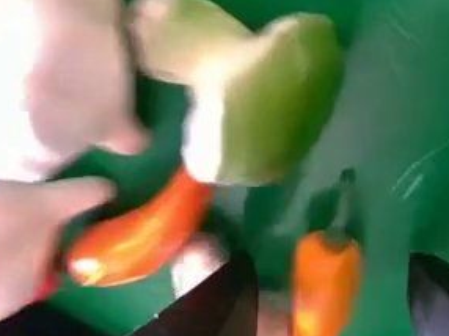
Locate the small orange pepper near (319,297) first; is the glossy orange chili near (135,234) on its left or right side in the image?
Left.
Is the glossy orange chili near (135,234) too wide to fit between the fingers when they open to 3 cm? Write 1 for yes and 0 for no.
0
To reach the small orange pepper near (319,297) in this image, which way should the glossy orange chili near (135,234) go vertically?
Down.
